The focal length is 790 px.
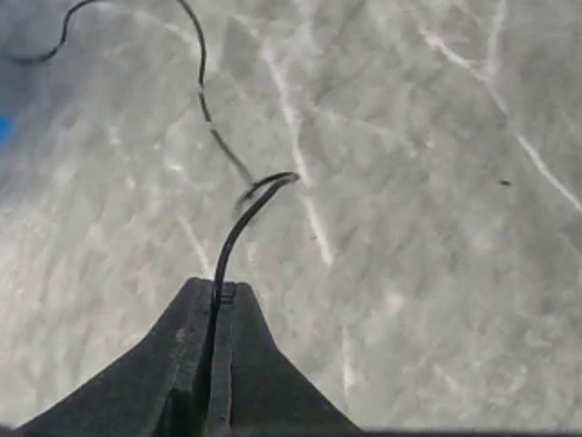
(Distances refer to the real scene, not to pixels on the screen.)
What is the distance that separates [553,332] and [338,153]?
0.095m

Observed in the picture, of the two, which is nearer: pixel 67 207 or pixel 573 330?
pixel 573 330

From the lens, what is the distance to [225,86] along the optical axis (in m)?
0.287

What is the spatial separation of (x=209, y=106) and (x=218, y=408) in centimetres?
21.4

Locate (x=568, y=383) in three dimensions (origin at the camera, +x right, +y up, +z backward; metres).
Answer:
(0.093, -0.055, -0.271)

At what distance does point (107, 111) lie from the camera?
0.295 meters

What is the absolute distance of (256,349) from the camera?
0.107 m

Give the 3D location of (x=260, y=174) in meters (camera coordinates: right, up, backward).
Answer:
(-0.012, 0.016, -0.286)

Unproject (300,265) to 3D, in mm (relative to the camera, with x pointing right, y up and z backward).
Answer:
(3, -17, -285)

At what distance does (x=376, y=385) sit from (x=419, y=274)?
0.138 ft

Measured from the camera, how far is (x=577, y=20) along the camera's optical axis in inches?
10.52

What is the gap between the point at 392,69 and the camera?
277 mm

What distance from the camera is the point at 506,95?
0.891ft

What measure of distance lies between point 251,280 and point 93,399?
20.0cm

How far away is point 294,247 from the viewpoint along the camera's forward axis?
0.285 meters

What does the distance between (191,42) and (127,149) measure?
0.153 ft

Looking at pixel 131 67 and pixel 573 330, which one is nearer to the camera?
pixel 573 330

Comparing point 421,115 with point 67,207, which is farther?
point 67,207

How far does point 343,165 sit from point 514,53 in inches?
2.73

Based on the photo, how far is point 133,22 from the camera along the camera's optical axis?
0.292 meters

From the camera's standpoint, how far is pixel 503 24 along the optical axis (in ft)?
0.890
